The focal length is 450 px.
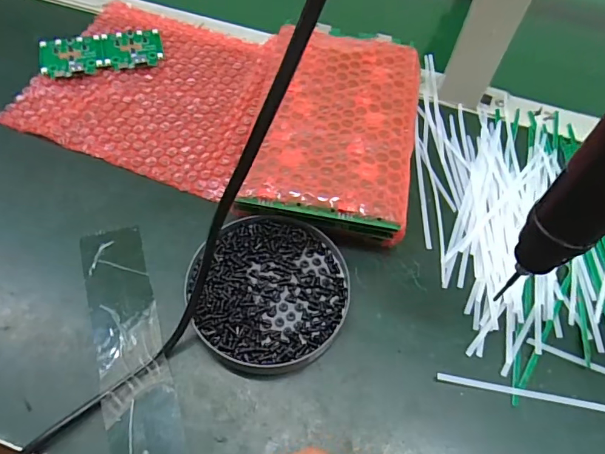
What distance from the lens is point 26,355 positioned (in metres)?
0.295

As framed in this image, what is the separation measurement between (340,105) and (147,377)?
0.252 meters

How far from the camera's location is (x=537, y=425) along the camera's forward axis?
293mm

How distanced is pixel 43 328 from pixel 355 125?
0.273 meters

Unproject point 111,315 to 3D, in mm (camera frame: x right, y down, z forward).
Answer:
(-134, 62, 313)

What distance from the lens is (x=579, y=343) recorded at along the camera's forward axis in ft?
1.059

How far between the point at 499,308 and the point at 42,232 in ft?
1.149

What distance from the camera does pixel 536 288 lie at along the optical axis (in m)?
0.338

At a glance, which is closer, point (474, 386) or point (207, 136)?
point (474, 386)

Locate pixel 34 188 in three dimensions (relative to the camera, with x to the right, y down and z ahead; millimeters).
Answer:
(-218, -31, 362)

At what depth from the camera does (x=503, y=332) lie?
1.049 feet

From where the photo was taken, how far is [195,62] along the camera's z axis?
455 mm

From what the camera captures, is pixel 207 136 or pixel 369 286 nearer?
pixel 369 286

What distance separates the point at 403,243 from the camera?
361 mm

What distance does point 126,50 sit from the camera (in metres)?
0.452

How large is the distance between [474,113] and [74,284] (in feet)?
1.274

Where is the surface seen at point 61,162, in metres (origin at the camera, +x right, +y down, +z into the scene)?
(-0.204, -0.054, 0.376)

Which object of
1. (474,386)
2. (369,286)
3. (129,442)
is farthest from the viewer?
(369,286)

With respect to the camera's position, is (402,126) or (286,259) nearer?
(286,259)

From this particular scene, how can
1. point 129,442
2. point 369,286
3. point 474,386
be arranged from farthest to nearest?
1. point 369,286
2. point 474,386
3. point 129,442

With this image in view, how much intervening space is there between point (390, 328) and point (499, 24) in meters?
0.272

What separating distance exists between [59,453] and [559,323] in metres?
0.346

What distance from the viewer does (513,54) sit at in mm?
545
